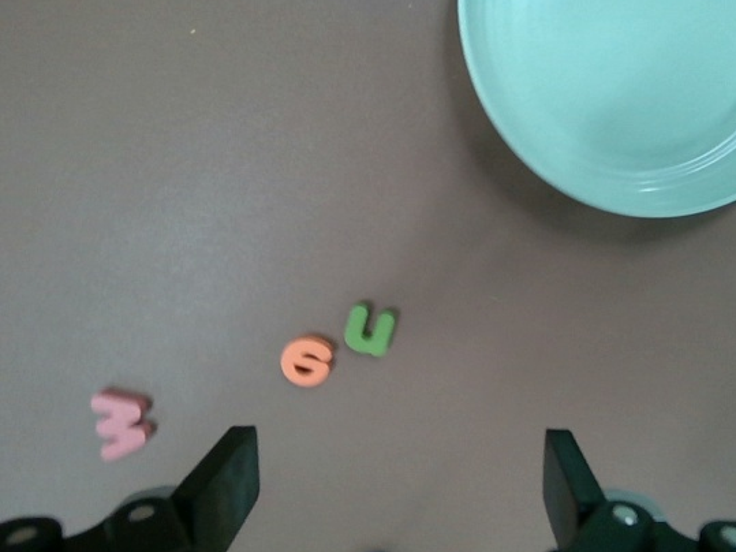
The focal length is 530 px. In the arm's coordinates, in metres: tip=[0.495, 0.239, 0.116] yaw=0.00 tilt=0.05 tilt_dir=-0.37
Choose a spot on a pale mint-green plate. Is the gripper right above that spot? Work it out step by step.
Pale mint-green plate: pixel (657, 64)
Spot straight below the gripper: (407, 332)
Gap right in the picture ≈ 0.128 m
Gap up in the picture ≈ 0.138 m
Picture right, in the arm's axes = (cos(yaw), sin(yaw)) = (cos(0.00), sin(0.00)) = (1.000, 0.000)
Picture up, in the arm's axes = (-sin(yaw), cos(yaw)) = (0.000, 1.000)
Move = gap right * picture right + gap up * picture up = 0.128 * (1.000, 0.000) + 0.138 * (0.000, 1.000) = (0.128, 0.138) m
Target = tip + move = (0.495, 0.239) + (0.128, 0.138) = (0.623, 0.377) m
Distance to move = sqrt(0.128^2 + 0.138^2) = 0.188 m
Lined up (within 0.02 m)? 0.188 >= 0.02, so no
